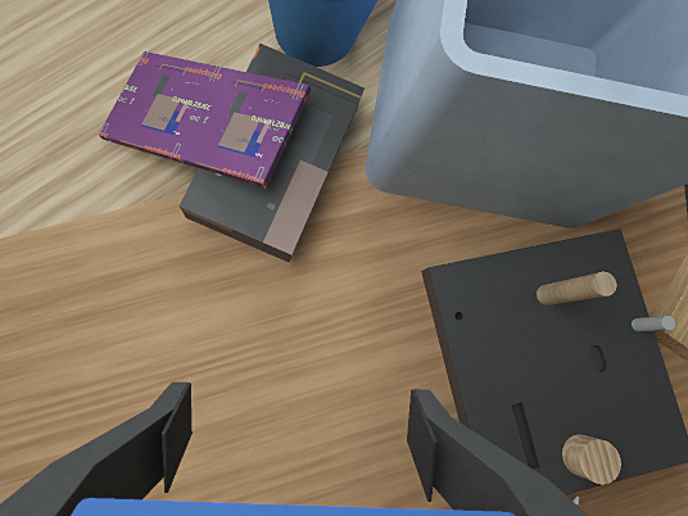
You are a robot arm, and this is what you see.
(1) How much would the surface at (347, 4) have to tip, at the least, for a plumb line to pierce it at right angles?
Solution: 82°
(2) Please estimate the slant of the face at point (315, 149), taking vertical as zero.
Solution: 90°
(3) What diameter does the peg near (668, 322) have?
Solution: 0.3 in
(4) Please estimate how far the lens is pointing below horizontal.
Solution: 76°
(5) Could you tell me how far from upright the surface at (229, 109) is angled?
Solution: 69°
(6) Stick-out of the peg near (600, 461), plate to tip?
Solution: 0.6 in
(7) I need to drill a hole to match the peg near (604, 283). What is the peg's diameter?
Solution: 0.5 in
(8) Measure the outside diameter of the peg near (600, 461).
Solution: 0.9 in
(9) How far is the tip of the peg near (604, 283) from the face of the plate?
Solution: 1.9 in
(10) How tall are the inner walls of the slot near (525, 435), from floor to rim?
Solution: 0.2 in
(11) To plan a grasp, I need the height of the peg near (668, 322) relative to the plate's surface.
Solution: 0.9 in
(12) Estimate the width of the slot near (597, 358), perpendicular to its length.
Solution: 0.3 in
